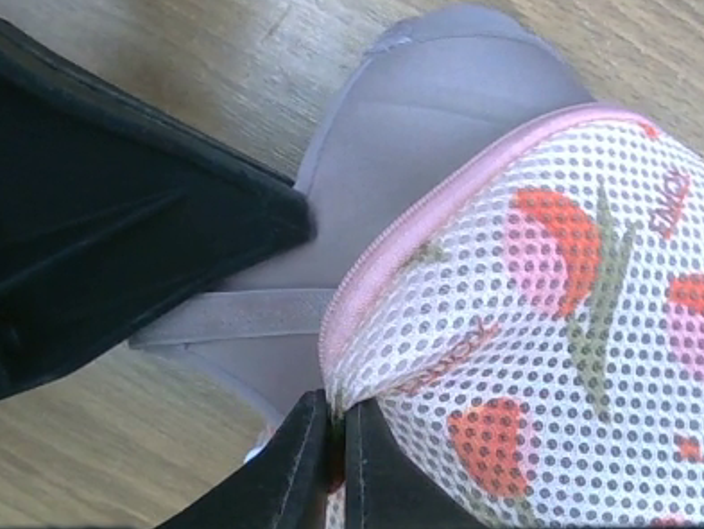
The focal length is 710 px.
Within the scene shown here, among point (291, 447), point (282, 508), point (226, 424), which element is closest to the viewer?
point (282, 508)

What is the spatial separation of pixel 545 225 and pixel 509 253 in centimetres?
1.1

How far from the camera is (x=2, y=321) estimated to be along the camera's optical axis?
5.39 inches

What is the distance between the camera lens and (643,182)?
0.159 meters

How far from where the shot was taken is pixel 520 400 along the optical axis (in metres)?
0.136

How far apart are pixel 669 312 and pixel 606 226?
2.3cm

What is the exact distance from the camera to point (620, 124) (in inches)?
6.50

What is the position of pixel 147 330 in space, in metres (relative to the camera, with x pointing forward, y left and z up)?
(0.169, 0.049, -0.016)

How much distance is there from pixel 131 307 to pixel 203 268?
0.019 metres

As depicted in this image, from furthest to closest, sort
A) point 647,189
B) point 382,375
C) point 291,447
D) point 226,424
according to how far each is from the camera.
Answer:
point 226,424 → point 647,189 → point 382,375 → point 291,447

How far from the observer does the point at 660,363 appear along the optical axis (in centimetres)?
14.4

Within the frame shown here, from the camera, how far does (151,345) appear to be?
0.171m

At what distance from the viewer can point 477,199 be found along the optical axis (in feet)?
0.482

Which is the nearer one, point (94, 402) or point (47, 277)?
point (47, 277)

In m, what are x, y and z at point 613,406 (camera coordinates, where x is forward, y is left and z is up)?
(0.139, -0.053, -0.029)

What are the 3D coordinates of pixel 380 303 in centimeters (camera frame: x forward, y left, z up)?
(13.7, -0.6, -0.8)

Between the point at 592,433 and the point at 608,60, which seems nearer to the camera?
the point at 592,433

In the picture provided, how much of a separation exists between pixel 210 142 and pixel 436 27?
0.063 meters

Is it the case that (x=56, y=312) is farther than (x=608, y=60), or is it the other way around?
(x=608, y=60)

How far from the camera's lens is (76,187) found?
13.9 cm

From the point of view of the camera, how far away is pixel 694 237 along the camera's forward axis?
0.158 m

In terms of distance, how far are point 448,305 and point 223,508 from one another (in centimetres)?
6.4
